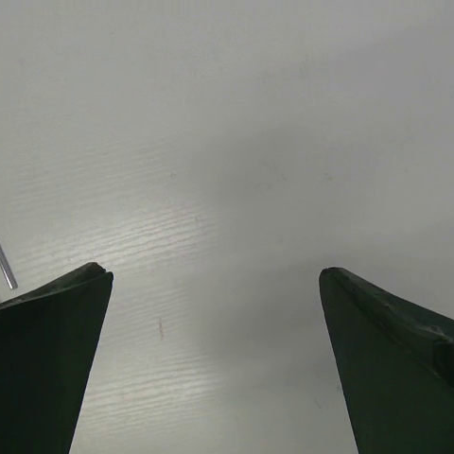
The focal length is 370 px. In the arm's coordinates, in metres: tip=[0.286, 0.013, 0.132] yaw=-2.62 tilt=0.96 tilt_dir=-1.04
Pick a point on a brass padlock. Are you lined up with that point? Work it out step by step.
Brass padlock: pixel (10, 279)
Where the gripper would land if lowered straight down: (220, 264)
Offset right in the image ≈ -0.158 m
Offset up in the image ≈ -0.012 m
Image right, in the arm's axes = (cos(yaw), sin(yaw)) = (cos(-2.62), sin(-2.62)) = (-0.867, -0.498)
Image up, in the arm's axes = (-sin(yaw), cos(yaw)) = (0.498, -0.867)
Move = offset right × image right + offset up × image up = -0.158 × (-0.867, -0.498) + (-0.012) × (0.498, -0.867) = (0.131, 0.089) m
Target = tip + move = (0.286, 0.013) + (0.131, 0.089) = (0.417, 0.102) m
Distance to move = √(0.131² + 0.089²) = 0.158 m
Lined up (within 0.02 m)? 0.158 ≥ 0.02, so no
